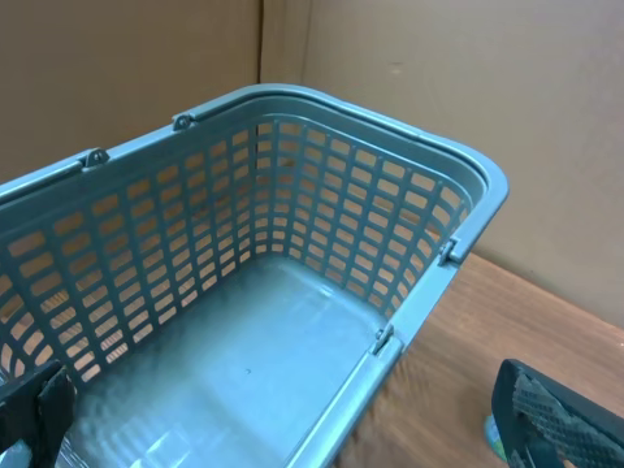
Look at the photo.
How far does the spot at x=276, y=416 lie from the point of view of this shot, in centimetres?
The spot at x=276, y=416 sits about 45.7 centimetres away.
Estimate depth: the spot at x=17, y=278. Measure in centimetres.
32.3 centimetres.
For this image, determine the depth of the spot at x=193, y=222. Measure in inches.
Somewhere near 19.0 inches.
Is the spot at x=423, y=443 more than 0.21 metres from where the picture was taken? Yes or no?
yes
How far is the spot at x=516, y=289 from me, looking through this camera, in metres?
I'd say 0.696 metres.
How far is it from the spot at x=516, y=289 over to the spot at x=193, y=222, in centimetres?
Around 52.3 centimetres, point to point.
